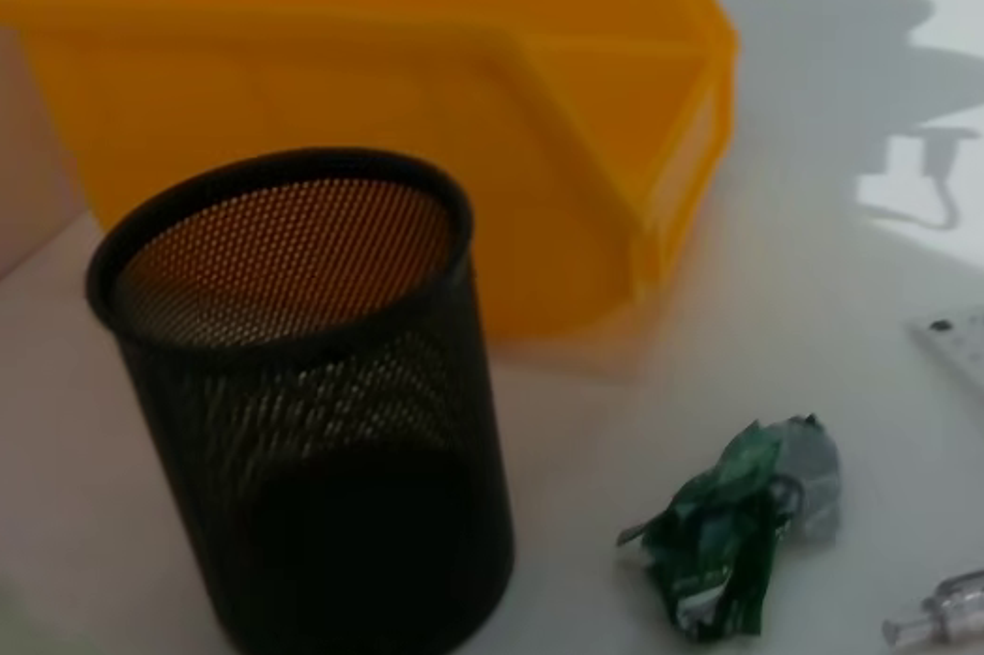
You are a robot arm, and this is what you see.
Estimate the pen holder at (305, 419)'s real width, not how big it looks in the image. Measure in inches.
about 2.9 inches

Looking at this picture, how long is the pen holder at (305, 419), in inches?
about 5.0 inches

i need the depth for the wrapper at (727, 532)
Measure in inches.
about 11.0 inches

Tell which is farther away: the bin at (391, 60) or the pen holder at (305, 419).
the bin

